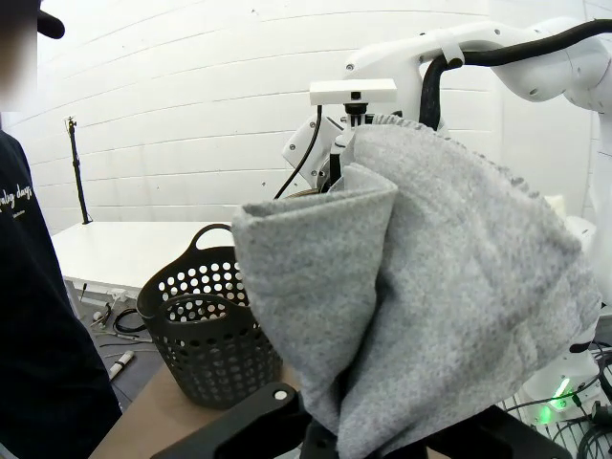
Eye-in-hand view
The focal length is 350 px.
camera distance difference point (514, 399) vs point (404, 346): 526 mm
distance from camera to point (170, 326): 423 mm
distance from point (404, 346) to point (514, 399): 759 mm
camera range to point (136, 349): 1974 mm
point (203, 423) compared to point (147, 261), nearer: Point (203, 423)
